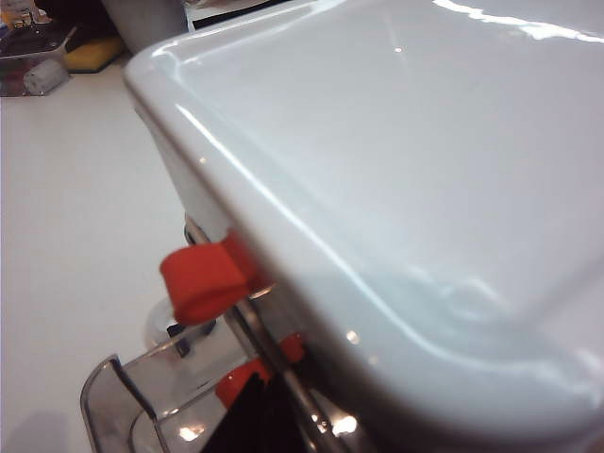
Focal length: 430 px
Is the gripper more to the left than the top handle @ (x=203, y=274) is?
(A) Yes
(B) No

B

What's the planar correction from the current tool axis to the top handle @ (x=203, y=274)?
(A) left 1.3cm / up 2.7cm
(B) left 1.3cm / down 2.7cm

A

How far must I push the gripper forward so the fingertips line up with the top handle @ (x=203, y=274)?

0.7cm

